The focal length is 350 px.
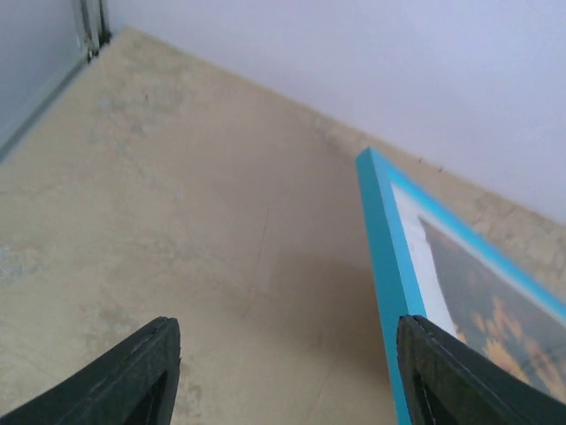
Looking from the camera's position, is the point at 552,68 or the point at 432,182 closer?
the point at 552,68

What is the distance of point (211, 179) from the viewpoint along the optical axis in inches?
16.14

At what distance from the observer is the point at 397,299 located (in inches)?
8.60

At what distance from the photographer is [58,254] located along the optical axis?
31.9 cm

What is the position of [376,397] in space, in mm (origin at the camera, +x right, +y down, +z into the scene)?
(93, 186, 348)

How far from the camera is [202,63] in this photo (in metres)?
0.49

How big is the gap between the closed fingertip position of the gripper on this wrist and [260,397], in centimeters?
26.5

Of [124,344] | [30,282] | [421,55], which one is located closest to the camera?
[124,344]

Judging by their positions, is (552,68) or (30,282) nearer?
(30,282)

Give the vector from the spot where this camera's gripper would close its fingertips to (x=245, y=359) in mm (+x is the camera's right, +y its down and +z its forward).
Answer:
(-39, 106, 236)

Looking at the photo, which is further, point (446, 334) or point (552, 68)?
point (552, 68)

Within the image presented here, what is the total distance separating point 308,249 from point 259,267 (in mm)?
66

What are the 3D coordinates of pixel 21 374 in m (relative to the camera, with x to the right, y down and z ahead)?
(-0.209, 0.128, 0.272)

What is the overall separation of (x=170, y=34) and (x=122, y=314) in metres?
0.38

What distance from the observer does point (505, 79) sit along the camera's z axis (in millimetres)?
420

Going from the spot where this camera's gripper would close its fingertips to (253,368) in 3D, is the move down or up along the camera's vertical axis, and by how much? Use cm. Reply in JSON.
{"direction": "down", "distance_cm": 11.5}

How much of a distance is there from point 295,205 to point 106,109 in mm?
253

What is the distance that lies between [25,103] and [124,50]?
0.14 metres

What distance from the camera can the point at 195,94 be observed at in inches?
18.14

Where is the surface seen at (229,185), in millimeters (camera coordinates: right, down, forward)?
(-65, -34, 414)

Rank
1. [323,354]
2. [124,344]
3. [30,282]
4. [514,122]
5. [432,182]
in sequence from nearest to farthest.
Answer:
[124,344]
[30,282]
[323,354]
[514,122]
[432,182]

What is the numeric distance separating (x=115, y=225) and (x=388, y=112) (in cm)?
39.0

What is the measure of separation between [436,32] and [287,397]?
42.6 centimetres

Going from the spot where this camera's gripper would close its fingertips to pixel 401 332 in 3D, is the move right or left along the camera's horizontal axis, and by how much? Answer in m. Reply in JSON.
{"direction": "right", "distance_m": 0.031}

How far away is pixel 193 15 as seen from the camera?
444 millimetres

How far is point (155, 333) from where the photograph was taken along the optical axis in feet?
0.27

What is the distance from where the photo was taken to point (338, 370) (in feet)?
1.16
